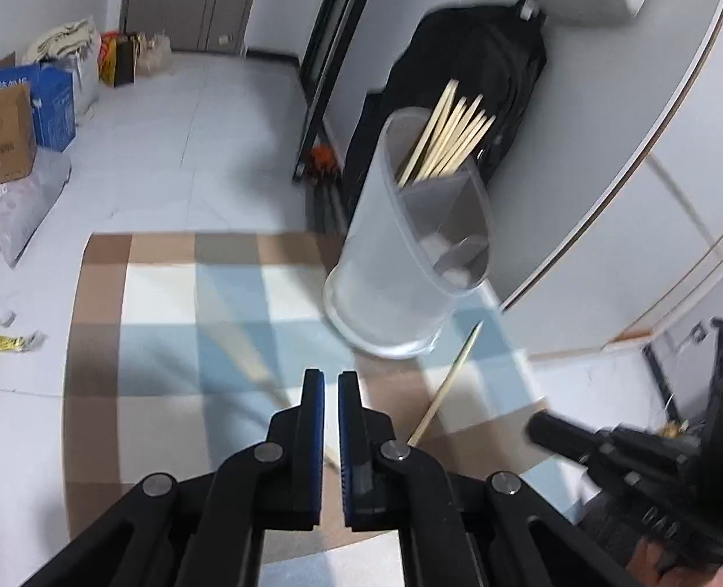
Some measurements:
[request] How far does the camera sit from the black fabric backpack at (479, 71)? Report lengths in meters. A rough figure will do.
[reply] 0.37 m
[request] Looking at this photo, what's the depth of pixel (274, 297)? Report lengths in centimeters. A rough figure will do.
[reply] 31 cm
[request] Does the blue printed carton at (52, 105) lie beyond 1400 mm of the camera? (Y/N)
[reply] N
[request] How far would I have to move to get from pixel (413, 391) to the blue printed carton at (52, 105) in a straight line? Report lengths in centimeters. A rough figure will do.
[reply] 126 cm
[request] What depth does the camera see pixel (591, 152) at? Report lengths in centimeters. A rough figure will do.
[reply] 36 cm
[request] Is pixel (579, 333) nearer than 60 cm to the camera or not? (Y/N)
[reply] N
